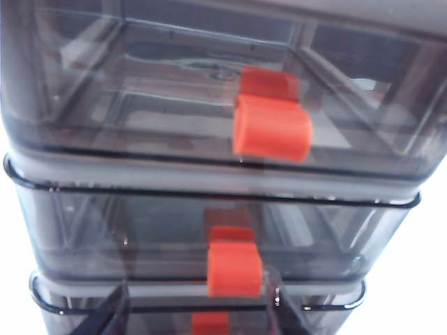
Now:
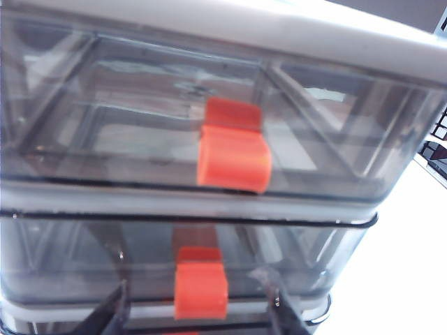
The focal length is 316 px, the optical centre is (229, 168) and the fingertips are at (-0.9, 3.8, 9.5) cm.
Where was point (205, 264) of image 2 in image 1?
[238, 243]
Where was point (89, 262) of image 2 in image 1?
[123, 240]
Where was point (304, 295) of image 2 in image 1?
[337, 280]
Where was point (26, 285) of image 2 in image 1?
[61, 261]
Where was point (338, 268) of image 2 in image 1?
[375, 253]
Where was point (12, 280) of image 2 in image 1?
[48, 256]
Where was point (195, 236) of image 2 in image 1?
[227, 216]
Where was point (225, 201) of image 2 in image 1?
[259, 177]
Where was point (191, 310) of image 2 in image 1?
[225, 289]
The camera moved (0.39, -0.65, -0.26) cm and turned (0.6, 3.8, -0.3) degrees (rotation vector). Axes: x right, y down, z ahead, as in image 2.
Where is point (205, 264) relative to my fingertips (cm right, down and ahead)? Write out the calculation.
In image 1: (238, 243)
Lens distortion: small
With the camera's turn undone = (238, 243) rotated by (-0.6, -3.8, 0.3) degrees = (217, 247)
Parallax in y = 247 - 264 = -17 px
Pixels from centre = 247 - 168 = 79 px
Depth = (focal length * move down - pixels from centre * move ahead) / parallax = (316 * (-0.65) - 79 * (-0.26)) / (-17) = (-205.4 - (-20.54)) / (-17) = -184.86 / (-17) = 10.9 cm
Right of the camera = (x - centre x) * depth / focal length = (205 - 229) * 10.9 / 316 = -0.8 cm
Down from the camera = (y - centre y) * depth / focal length = (264 - 168) * 10.9 / 316 = 3.3 cm
Offset = (right, down, depth) - fingertips = (-0.8, 3.3, 10.9) - (-0.9, 3.8, 9.5) = (0.1, -0.5, 1.4) cm
Between the fingers? maybe
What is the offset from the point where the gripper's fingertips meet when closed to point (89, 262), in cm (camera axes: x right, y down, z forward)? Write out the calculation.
In image 1: (123, 240)
Lens distortion: small
With the camera's turn undone = (123, 240) rotated by (-0.6, -3.8, 0.3) degrees = (98, 245)
Parallax in y = 245 - 262 = -17 px
Pixels from centre = 245 - 168 = 77 px
Depth = (focal length * move down - pixels from centre * move ahead) / parallax = (316 * (-0.65) - 77 * (-0.26)) / (-17) = (-205.4 - (-20.02)) / (-17) = -185.38 / (-17) = 10.9 cm
Right of the camera = (x - centre x) * depth / focal length = (89 - 229) * 10.9 / 316 = -4.8 cm
Down from the camera = (y - centre y) * depth / focal length = (262 - 168) * 10.9 / 316 = 3.2 cm
Offset = (right, down, depth) - fingertips = (-4.8, 3.2, 10.9) - (-0.9, 3.8, 9.5) = (-3.9, -0.6, 1.4) cm
Between the fingers? maybe
